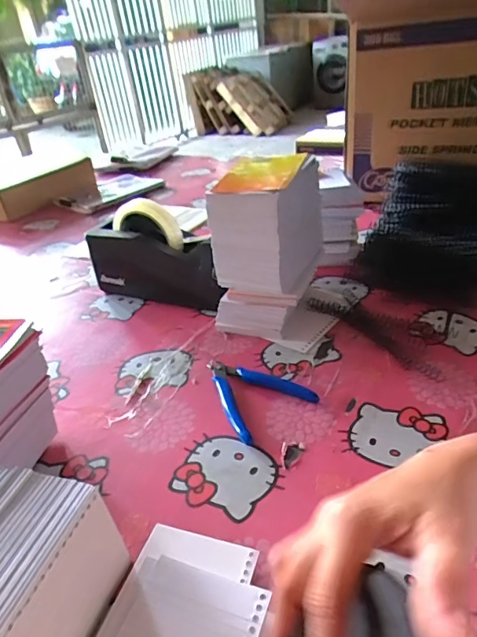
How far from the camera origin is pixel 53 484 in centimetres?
30.1

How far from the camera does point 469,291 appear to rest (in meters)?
0.564

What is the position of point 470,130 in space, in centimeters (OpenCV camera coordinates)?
(36.8, -29.9, 75.3)

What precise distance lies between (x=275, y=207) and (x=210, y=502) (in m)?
0.270

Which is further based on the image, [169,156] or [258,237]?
[169,156]

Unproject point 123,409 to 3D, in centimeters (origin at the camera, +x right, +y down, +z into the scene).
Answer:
(-11.4, 9.0, 47.1)

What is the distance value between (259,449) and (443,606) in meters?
0.239

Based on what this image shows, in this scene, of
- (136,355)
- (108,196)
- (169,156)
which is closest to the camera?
(136,355)

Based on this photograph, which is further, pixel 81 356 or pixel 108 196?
pixel 108 196

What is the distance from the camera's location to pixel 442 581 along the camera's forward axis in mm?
188

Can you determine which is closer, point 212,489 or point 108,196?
point 212,489

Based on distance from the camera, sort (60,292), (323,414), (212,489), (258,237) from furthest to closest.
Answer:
1. (60,292)
2. (258,237)
3. (323,414)
4. (212,489)

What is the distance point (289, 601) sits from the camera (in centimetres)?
23.8

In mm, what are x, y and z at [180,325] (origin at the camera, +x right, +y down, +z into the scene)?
(-73, 8, 597)

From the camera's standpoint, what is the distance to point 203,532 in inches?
13.58

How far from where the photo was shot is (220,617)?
28.8cm

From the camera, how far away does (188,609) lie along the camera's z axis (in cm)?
29.5

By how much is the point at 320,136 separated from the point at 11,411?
1.817 metres

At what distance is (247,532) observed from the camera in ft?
1.136

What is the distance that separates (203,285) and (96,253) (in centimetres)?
16.1

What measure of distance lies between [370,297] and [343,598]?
0.430 metres

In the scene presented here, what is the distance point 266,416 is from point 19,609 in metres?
0.252

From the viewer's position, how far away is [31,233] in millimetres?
939
